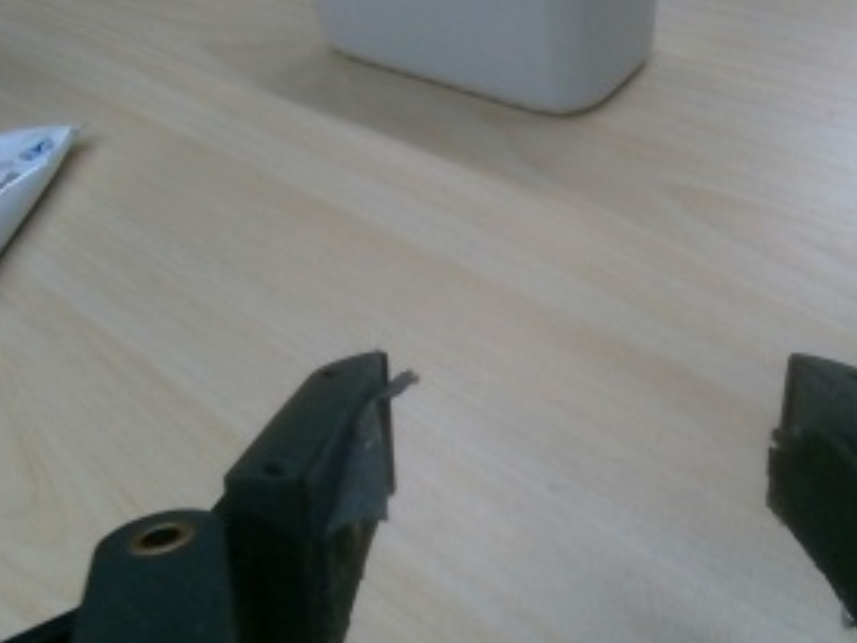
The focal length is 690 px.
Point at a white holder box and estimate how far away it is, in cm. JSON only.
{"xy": [534, 42], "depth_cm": 23.8}
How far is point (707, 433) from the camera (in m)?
0.172
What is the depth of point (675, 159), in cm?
23.9
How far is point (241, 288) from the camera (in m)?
0.220
